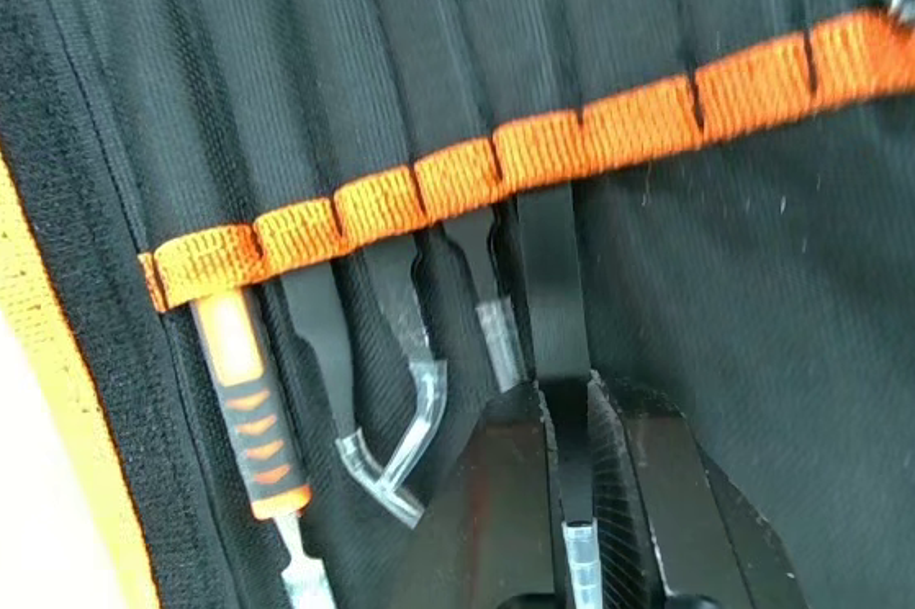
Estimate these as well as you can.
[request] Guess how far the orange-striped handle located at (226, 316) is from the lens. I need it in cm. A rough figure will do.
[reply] 10 cm from the camera.
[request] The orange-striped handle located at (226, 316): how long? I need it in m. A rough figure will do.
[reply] About 0.04 m.
